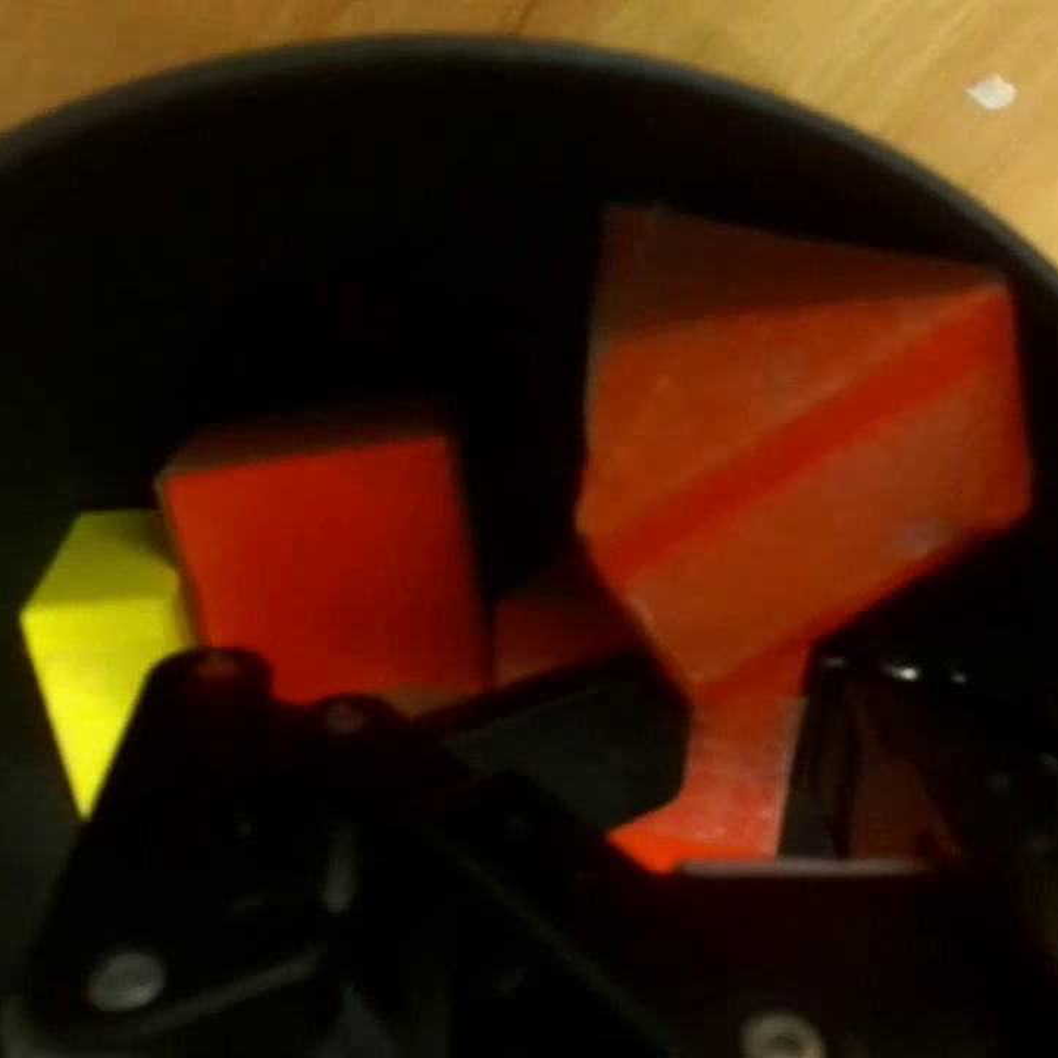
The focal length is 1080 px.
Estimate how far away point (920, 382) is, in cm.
11.7
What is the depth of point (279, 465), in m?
0.13
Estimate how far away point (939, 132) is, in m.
0.15
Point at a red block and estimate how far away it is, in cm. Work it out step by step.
Pixel: (310, 504)
Edges: (188, 589), (470, 542)
Span in pixels = √((470 - 188)² + (589 - 542)²) = 286 px
Actual span ≈ 3.4 cm
Distance = focal length · actual span / span in pixels = 1080 · 3.4 / 286 = 12.8 cm
